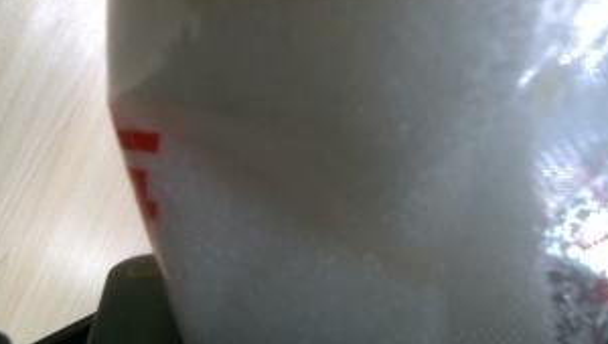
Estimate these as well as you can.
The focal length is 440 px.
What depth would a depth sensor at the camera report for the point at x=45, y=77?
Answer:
The camera is 22.9 cm from the point at x=45, y=77.
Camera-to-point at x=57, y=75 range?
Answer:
Its depth is about 23.8 cm.
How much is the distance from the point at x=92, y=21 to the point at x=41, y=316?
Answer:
~23.7 cm
